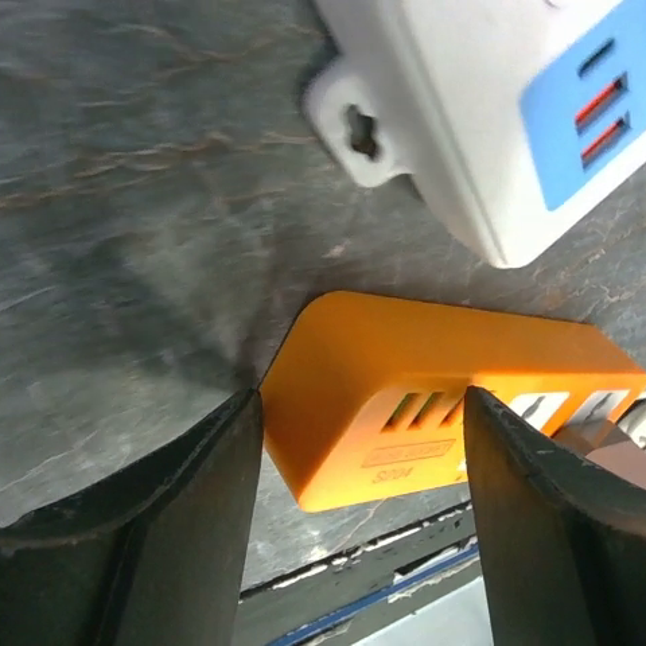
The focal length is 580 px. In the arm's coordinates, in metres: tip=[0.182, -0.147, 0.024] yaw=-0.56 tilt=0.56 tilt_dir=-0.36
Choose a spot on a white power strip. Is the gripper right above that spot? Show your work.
White power strip: pixel (495, 88)
Spot straight below the gripper: (360, 397)
Error right in the picture ≈ 0.016 m
Error up in the picture ≈ 0.081 m
Picture right, in the arm's axes = (cos(yaw), sin(yaw)) = (cos(-0.56), sin(-0.56)) = (0.847, -0.531)
Picture up, in the arm's axes = (-sin(yaw), cos(yaw)) = (0.531, 0.847)
Move = error right × picture right + error up × picture up = 0.016 × (0.847, -0.531) + 0.081 × (0.531, 0.847) = (0.057, 0.060) m
Goal = tip + move = (0.182, -0.147) + (0.057, 0.060) = (0.239, -0.087) m
Length of the move = √(0.057² + 0.060²) = 0.083 m
Lined up (within 0.02 m)? 0.083 ≥ 0.02, so no
